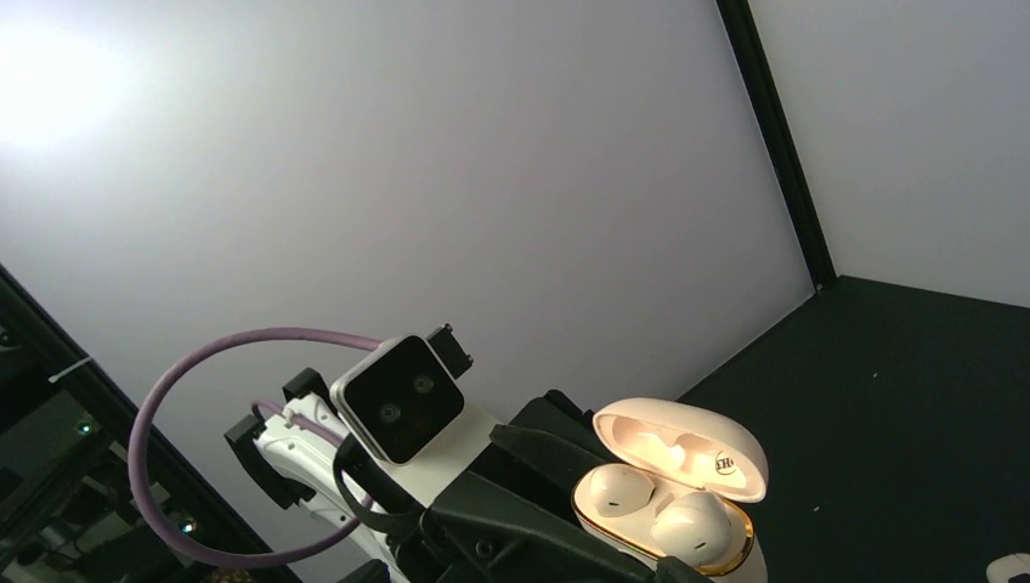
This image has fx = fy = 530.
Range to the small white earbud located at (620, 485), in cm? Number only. 15.0
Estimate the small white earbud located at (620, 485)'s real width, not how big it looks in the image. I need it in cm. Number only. 1.8
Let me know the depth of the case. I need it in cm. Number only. 14.7
